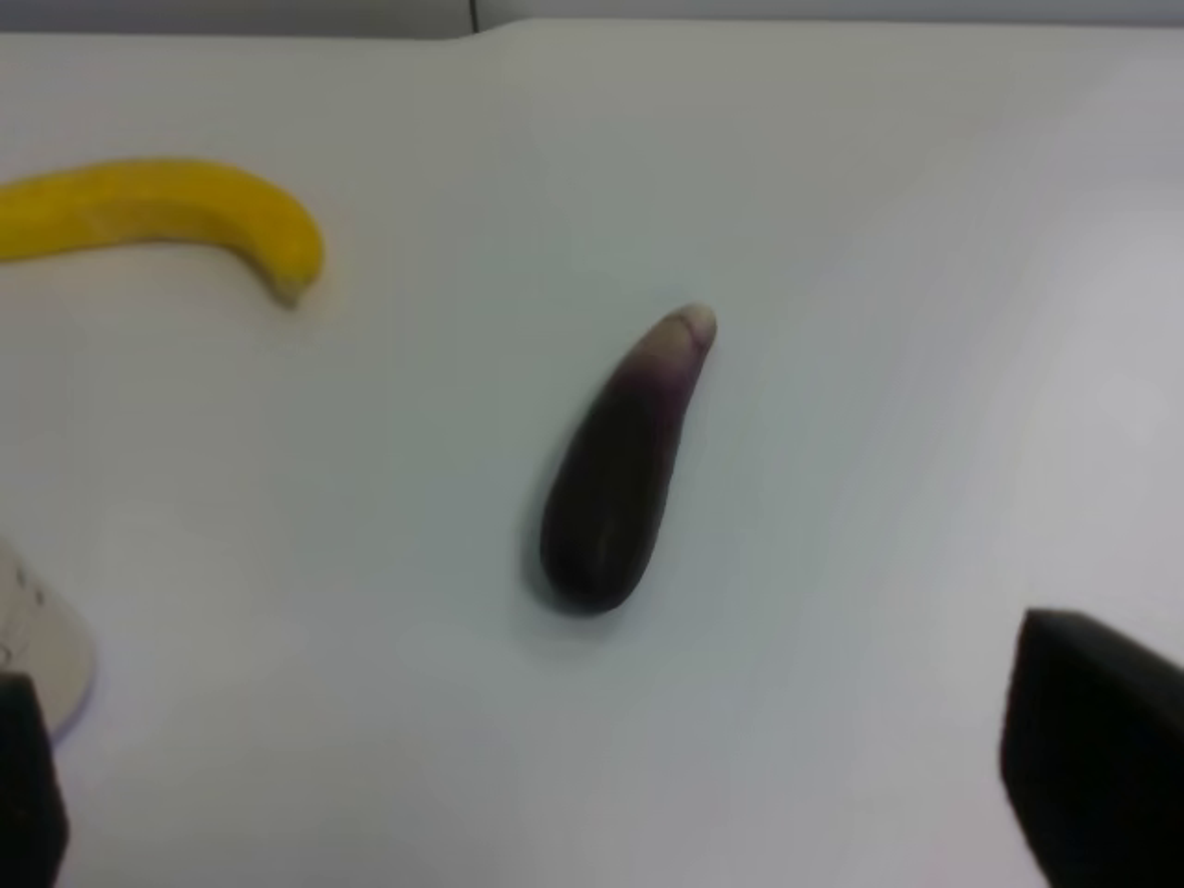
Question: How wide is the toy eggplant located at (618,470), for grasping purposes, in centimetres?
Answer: 4.0

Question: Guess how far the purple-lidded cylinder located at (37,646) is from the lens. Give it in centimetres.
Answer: 35.3

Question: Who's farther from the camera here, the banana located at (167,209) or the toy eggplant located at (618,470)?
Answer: banana

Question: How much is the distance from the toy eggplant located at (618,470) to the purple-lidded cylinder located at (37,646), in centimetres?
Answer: 19.6

